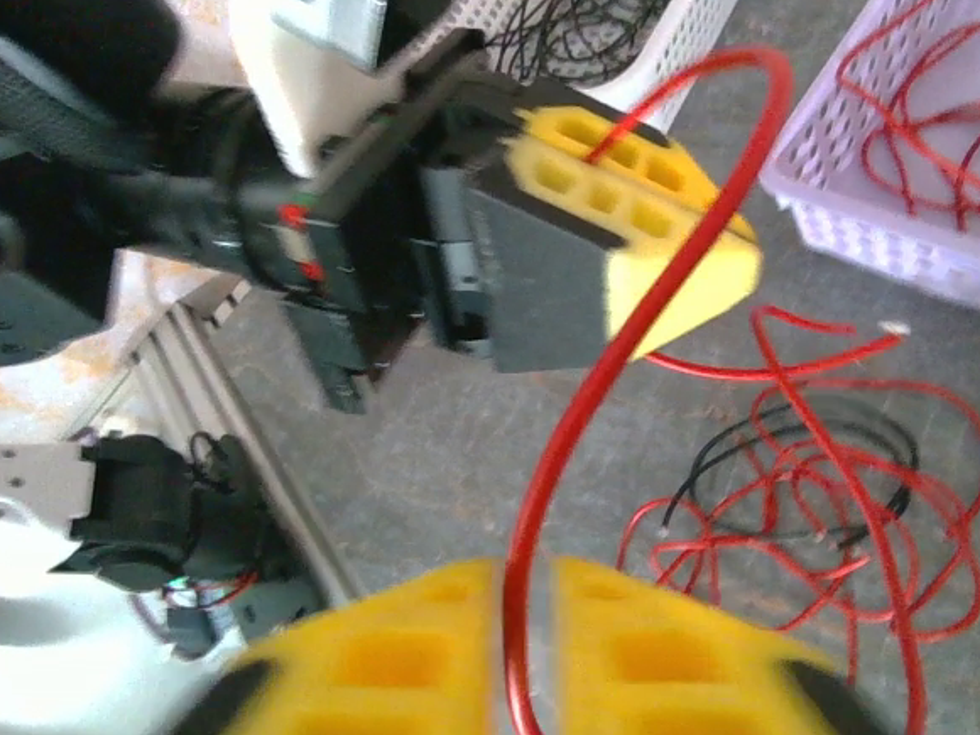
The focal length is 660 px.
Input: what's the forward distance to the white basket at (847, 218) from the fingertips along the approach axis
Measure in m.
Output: 0.228 metres
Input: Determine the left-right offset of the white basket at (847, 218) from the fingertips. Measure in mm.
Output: 147 millimetres to the right
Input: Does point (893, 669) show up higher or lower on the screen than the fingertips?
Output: lower
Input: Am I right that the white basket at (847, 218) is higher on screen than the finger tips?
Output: yes
